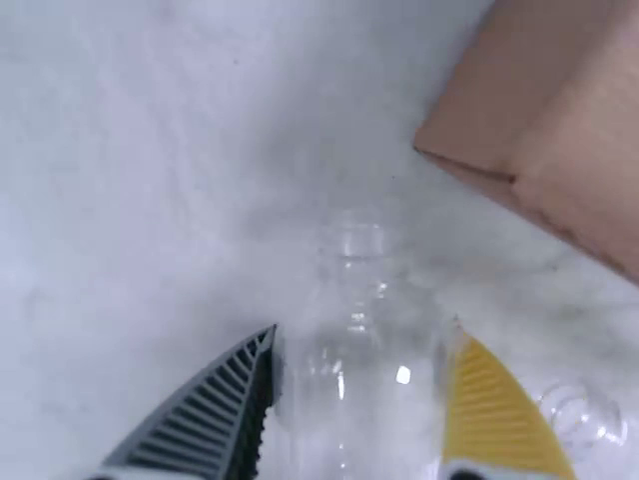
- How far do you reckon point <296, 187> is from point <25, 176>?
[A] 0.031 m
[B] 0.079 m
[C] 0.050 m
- B
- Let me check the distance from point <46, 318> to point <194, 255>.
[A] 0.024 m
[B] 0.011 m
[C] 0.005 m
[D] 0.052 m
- D
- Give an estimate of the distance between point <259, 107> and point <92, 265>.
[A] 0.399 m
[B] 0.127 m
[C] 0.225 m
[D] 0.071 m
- D
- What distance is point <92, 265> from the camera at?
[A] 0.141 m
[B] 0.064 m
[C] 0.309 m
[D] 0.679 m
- A
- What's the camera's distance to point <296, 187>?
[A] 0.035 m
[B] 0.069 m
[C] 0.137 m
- C
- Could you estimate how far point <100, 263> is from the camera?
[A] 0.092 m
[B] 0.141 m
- B
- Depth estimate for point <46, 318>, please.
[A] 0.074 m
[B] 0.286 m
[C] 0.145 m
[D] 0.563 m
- C
